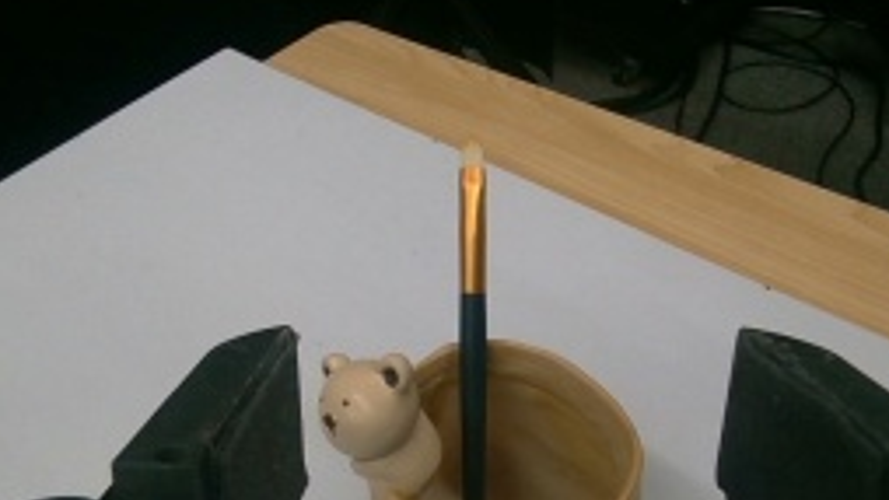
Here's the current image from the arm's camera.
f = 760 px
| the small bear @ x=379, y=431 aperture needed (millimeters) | 29 |
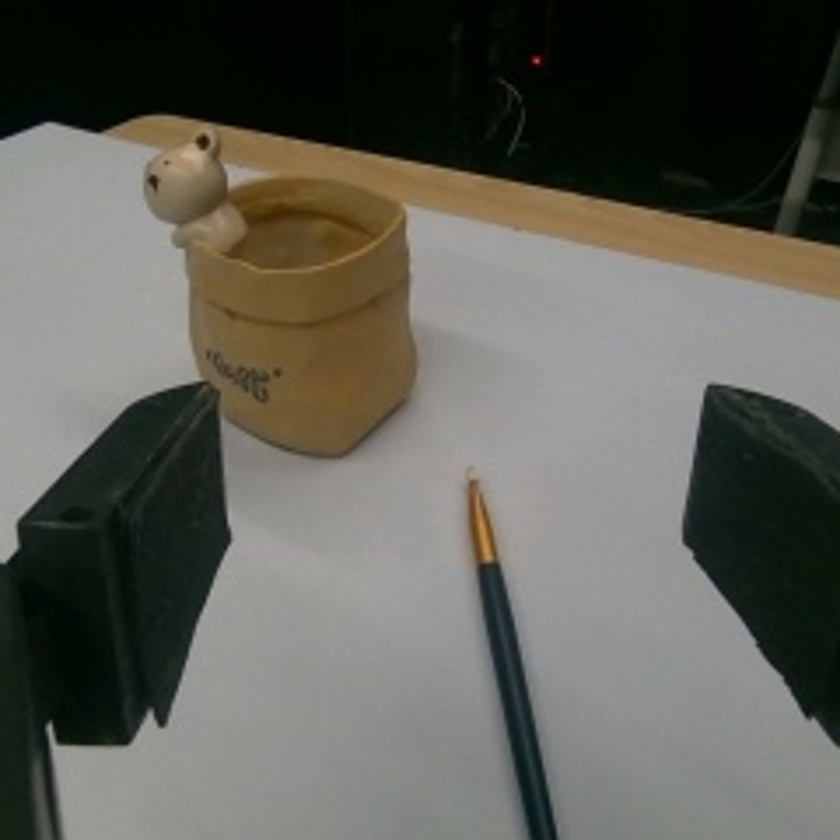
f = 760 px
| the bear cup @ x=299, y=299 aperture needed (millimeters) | 76 |
